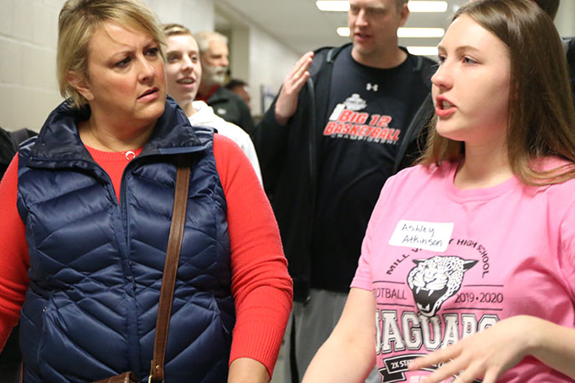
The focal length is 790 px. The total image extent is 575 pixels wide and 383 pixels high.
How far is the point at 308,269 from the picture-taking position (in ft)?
9.04

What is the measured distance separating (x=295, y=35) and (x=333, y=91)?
11.9 meters

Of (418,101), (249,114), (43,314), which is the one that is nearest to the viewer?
(43,314)

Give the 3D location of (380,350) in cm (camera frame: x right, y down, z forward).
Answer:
(16, 28, 138)

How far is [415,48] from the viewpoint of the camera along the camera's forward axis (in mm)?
15395

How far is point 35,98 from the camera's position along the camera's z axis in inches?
203

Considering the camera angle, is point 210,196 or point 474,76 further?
point 210,196

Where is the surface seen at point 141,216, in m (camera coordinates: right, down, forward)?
(-0.30, 0.05, 1.59)

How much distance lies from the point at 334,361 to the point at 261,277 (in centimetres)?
32

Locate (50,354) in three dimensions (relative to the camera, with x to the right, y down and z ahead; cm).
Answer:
(-48, 33, 158)

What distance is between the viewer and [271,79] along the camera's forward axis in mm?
14993

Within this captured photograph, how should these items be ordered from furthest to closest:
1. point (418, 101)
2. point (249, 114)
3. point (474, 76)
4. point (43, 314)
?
1. point (249, 114)
2. point (418, 101)
3. point (43, 314)
4. point (474, 76)

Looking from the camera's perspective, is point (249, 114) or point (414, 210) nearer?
point (414, 210)

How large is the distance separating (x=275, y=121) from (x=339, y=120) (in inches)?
9.2

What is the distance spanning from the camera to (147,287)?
1569 millimetres

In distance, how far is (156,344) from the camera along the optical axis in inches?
60.6

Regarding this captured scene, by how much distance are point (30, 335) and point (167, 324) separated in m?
0.32

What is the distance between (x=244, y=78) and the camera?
13.0 meters

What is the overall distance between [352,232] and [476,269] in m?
1.50

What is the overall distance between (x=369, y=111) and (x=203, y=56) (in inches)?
79.1

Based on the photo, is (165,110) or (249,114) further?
(249,114)

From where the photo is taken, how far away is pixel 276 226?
1.73 m

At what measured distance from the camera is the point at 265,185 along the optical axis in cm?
292
